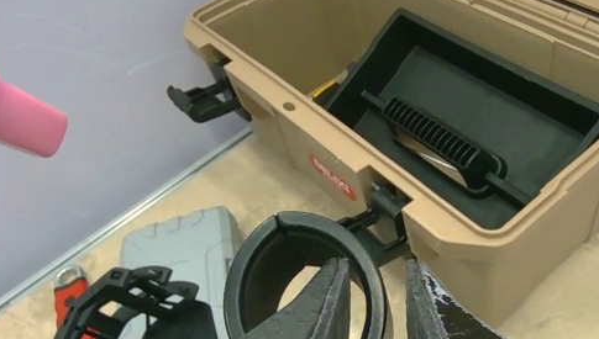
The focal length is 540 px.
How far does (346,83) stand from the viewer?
612 millimetres

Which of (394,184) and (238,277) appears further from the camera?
(394,184)

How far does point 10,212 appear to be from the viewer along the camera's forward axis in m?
0.654

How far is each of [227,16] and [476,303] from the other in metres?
0.406

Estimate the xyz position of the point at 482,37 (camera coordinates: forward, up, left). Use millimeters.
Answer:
(533, 134, -186)

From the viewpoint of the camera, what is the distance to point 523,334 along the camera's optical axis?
17.41 inches

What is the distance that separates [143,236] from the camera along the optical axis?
0.582 metres

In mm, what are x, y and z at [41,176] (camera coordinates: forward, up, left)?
(655, -10, 288)

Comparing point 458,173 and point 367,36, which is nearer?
point 458,173

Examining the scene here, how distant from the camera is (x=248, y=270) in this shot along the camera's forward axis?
150 mm

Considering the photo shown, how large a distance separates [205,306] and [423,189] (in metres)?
0.158

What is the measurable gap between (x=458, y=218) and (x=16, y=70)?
480 millimetres

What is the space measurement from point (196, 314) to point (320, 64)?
46.4cm

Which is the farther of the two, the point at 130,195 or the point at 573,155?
the point at 130,195

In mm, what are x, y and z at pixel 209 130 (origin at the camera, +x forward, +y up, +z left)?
(760, 52, 118)

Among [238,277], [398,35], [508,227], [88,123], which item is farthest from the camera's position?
[88,123]

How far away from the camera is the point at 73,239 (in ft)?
2.333

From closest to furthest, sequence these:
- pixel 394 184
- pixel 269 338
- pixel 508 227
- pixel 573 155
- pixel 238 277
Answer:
pixel 269 338 < pixel 238 277 < pixel 508 227 < pixel 394 184 < pixel 573 155

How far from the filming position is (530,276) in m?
0.430

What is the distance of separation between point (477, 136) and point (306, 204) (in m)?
0.205

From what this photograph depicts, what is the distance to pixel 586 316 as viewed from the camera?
1.432 feet

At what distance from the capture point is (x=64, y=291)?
23.76 inches

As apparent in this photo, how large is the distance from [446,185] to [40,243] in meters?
0.488
